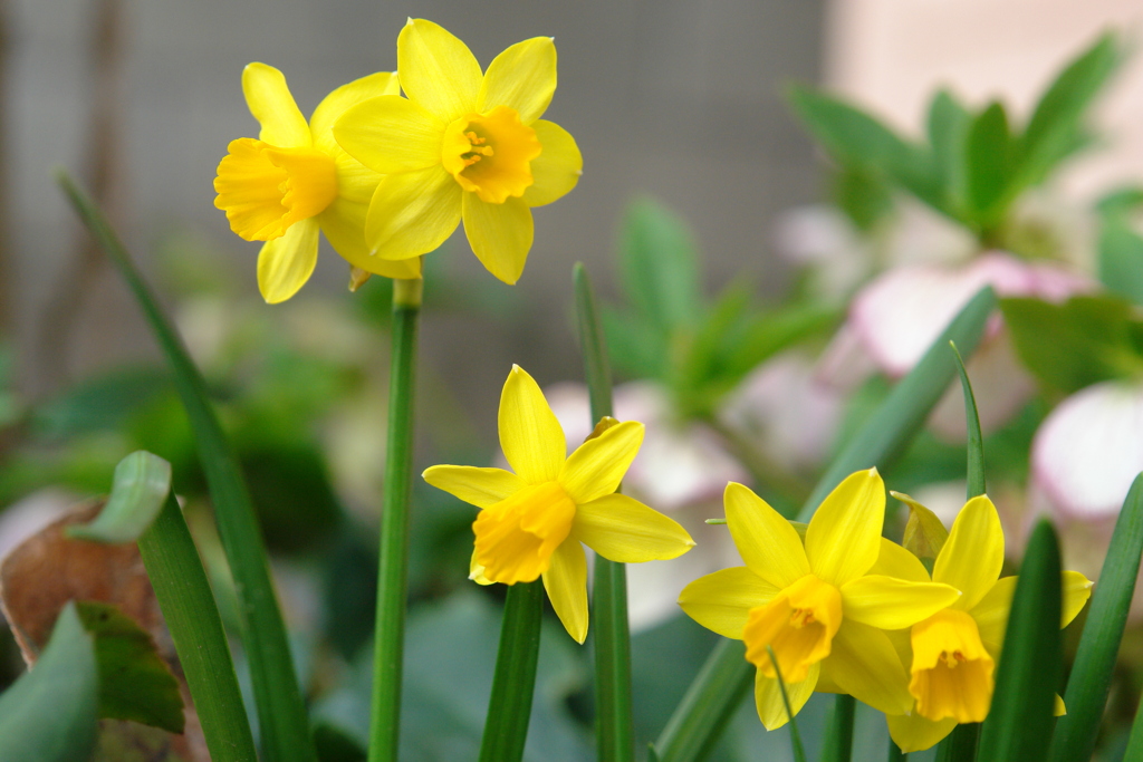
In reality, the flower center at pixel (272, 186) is 2 centimeters wide.
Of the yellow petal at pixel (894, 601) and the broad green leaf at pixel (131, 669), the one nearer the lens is the yellow petal.
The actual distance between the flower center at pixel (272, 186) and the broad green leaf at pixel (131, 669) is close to 14 centimeters.
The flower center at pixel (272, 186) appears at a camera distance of 27 centimeters.
